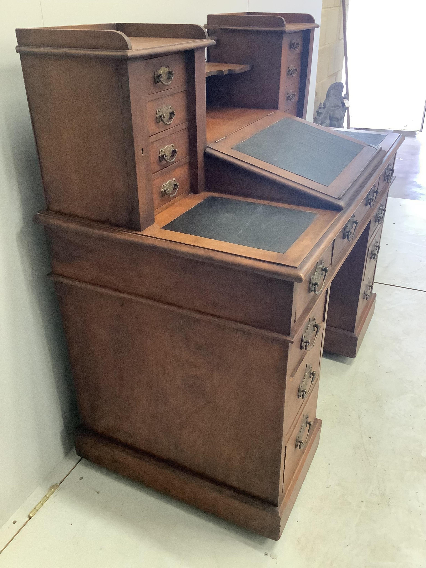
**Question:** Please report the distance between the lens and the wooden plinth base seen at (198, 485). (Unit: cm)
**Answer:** 184.5 centimetres

